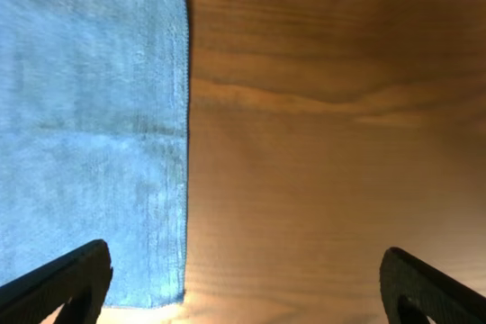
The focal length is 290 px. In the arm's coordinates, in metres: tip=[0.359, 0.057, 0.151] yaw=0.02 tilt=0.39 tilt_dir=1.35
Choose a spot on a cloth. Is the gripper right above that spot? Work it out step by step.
Cloth: at (73, 70)
Going straight down, the gripper lands at: (227, 191)
Offset right in the image ~ -0.122 m
Offset up in the image ~ 0.098 m
Image right, in the arm's axes = (cos(yaw), sin(yaw)) = (cos(0.02), sin(0.02)) = (1.000, 0.020)
Image up, in the arm's axes = (-sin(yaw), cos(yaw)) = (-0.020, 1.000)
Move = offset right * image right + offset up * image up = -0.122 * (1.000, 0.020) + 0.098 * (-0.020, 1.000) = (-0.124, 0.096) m
Target = tip + move = (0.359, 0.057) + (-0.124, 0.096) = (0.235, 0.153) m
Length of the move = sqrt((-0.124)**2 + 0.096**2) = 0.157 m
Lined up (within 0.02 m)? 0.157 >= 0.02, so no
